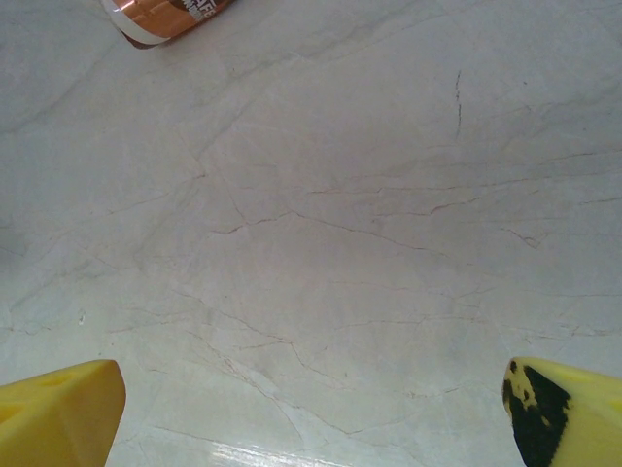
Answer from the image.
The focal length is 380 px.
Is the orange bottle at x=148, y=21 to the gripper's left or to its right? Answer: Left.
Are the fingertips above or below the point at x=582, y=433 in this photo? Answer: Above.
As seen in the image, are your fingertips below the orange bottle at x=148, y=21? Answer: Yes.
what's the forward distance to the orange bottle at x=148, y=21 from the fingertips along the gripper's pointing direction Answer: ~26.2 cm.
